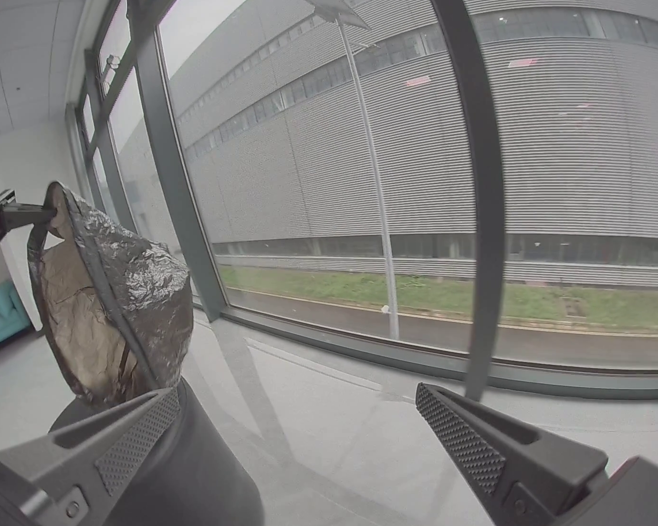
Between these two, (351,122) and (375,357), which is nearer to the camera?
(351,122)

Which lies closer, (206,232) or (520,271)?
(520,271)

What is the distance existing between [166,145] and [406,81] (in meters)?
1.29

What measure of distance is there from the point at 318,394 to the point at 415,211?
70.1 cm

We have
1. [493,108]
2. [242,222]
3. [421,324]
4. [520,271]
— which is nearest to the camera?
[493,108]

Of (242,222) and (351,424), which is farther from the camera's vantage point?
(242,222)

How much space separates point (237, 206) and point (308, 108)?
1.893ft

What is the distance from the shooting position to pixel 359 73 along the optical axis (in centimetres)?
64.4

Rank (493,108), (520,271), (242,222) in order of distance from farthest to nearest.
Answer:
(242,222) → (520,271) → (493,108)

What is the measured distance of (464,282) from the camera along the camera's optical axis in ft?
2.41

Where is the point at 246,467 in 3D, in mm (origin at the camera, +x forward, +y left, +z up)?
(578, 224, -610)

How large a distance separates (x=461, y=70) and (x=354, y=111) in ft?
1.13

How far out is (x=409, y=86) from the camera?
60.0 centimetres

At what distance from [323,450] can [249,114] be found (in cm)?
123.5

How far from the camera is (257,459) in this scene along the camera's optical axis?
23.76 inches

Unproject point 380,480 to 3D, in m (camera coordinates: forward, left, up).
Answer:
(0.518, -0.152, -0.562)

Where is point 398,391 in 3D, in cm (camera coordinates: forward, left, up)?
(79.9, -24.9, -43.9)

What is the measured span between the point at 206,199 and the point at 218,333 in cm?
77.0

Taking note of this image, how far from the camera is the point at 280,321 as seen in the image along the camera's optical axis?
124.7cm

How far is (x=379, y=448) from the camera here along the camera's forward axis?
60.8cm

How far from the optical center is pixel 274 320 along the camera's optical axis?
1265 millimetres

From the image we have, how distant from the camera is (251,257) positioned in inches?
47.02

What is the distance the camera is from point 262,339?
1205mm
